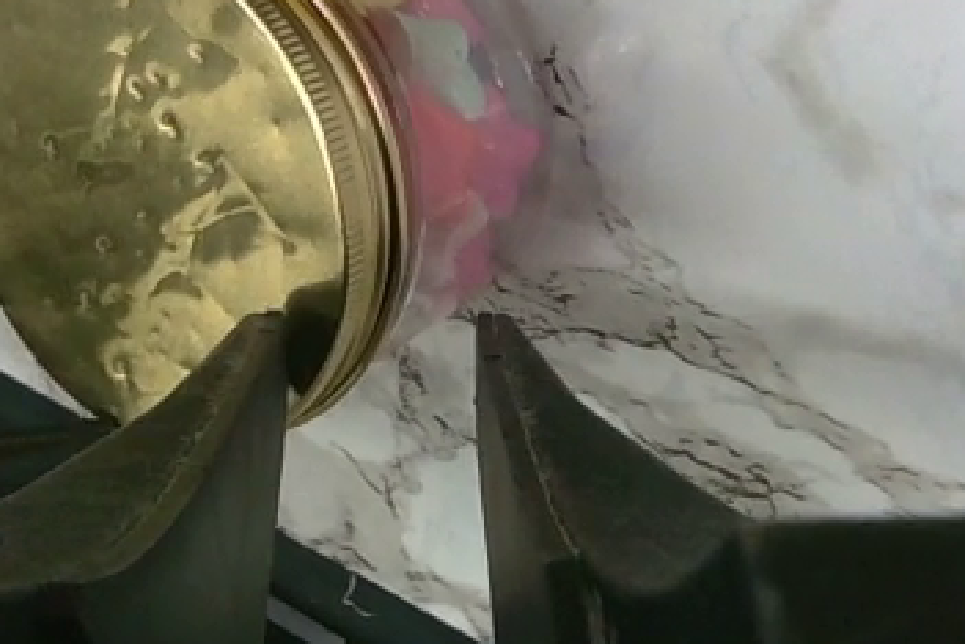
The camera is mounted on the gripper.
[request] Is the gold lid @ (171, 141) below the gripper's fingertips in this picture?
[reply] no
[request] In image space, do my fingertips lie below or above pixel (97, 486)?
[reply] above
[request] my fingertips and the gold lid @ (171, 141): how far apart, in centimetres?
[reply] 4.1 centimetres
